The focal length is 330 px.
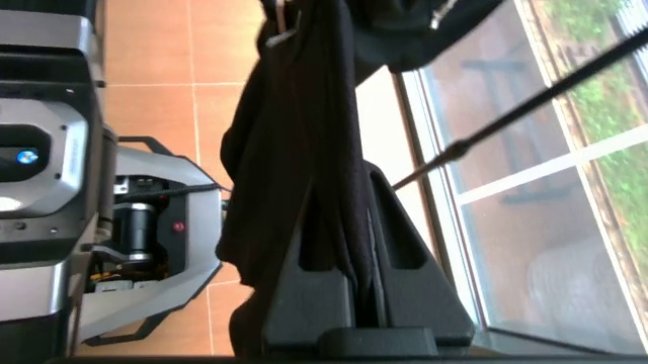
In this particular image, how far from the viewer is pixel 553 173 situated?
1.033 m

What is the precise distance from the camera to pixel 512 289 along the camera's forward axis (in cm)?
121.3

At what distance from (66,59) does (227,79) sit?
1.028 meters

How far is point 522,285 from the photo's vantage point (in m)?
1.168

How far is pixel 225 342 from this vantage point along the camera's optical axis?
43.49 inches

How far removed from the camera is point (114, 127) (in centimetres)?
119.7

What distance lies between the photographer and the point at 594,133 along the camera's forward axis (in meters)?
0.917

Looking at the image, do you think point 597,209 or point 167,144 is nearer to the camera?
point 597,209

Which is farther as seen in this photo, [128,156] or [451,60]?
[451,60]

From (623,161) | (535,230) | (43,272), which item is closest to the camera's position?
(43,272)

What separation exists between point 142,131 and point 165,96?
174mm

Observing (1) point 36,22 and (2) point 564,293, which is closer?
(1) point 36,22

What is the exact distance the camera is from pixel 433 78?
162.9cm

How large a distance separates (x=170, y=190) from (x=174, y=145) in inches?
13.53

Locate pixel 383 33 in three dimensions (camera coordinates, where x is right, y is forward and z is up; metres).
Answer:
(0.128, 0.681, 0.311)

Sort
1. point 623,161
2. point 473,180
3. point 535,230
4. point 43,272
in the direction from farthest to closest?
point 473,180
point 535,230
point 623,161
point 43,272

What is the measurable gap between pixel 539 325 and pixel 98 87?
1398mm

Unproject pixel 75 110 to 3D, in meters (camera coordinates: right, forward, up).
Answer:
(-0.309, 0.402, 0.089)

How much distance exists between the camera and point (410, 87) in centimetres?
158.8

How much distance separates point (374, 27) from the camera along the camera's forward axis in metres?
0.660

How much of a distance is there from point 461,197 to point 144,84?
4.597ft

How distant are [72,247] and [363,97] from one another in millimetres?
1378

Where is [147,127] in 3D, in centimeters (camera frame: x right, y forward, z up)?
(-66.6, 123.1, 20.6)
